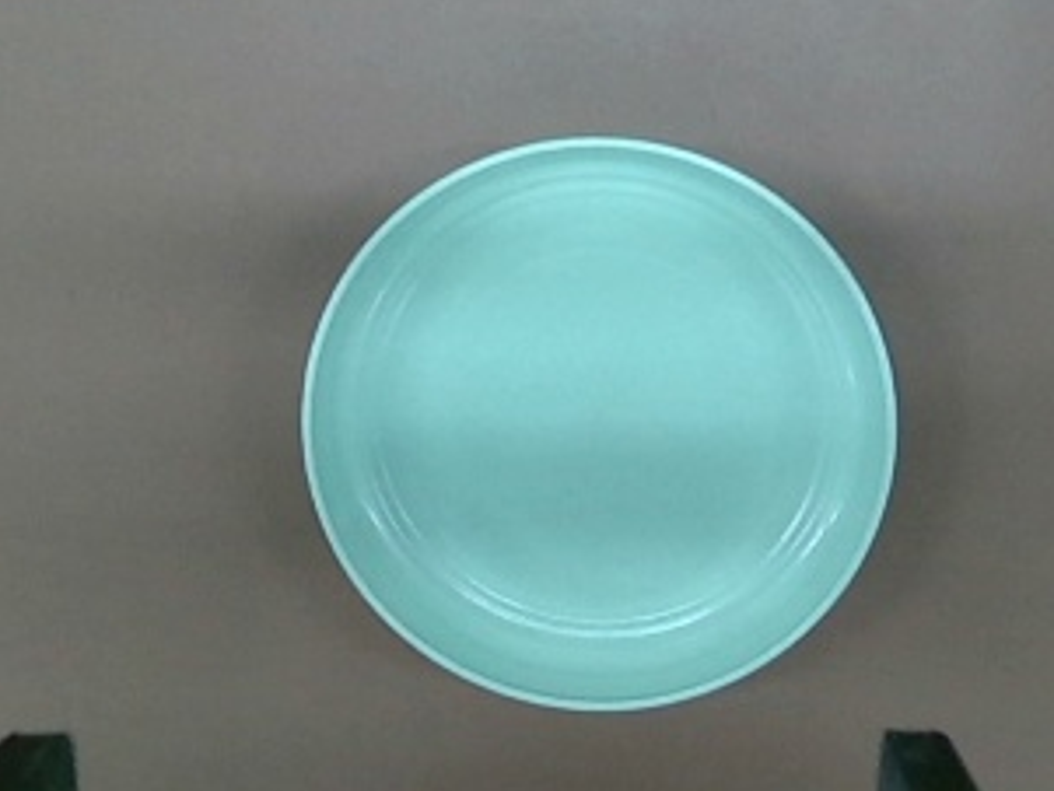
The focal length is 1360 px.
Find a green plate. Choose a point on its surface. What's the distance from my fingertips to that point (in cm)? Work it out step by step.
Where the fingertips would meet: pixel (482, 762), depth ≈ 16.4 cm
Green plate: pixel (600, 418), depth ≈ 47.7 cm
Ahead = object depth - fingertip depth = 47.7 - 16.4 = 31.3 cm
Right of the fingertips ≈ 2.2 cm
Down from the fingertips ≈ -0.3 cm
Total distance = √(ahead² + right² + down²) = √(31.3² + 2.2² + (-0.3)²) = 31.4 cm
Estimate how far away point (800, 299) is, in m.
0.46
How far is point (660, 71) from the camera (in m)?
0.46
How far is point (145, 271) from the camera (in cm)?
48.2
